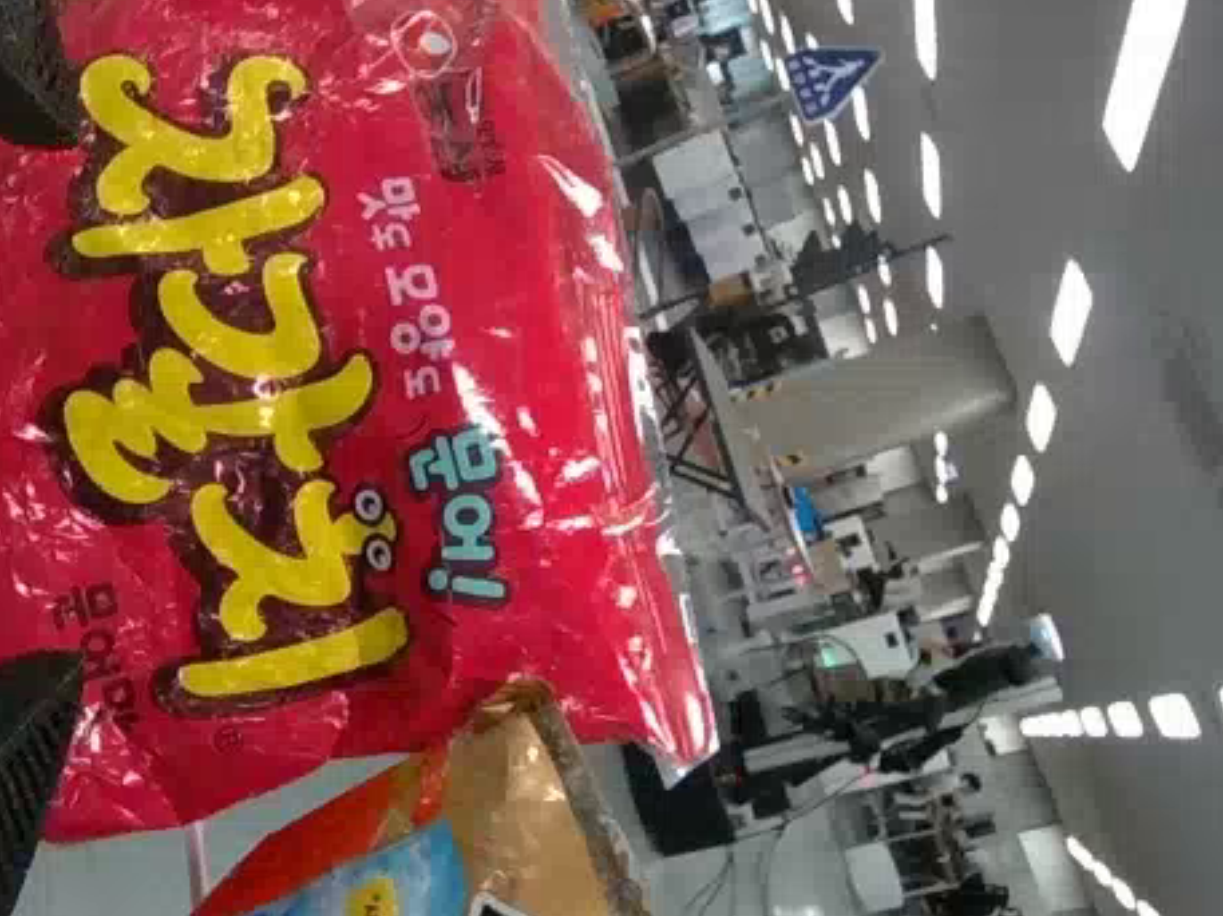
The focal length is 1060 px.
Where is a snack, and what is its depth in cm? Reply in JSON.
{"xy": [231, 400], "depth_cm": 18.6}
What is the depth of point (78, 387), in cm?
18.3
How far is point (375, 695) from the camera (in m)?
0.188
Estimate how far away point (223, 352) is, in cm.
18.6
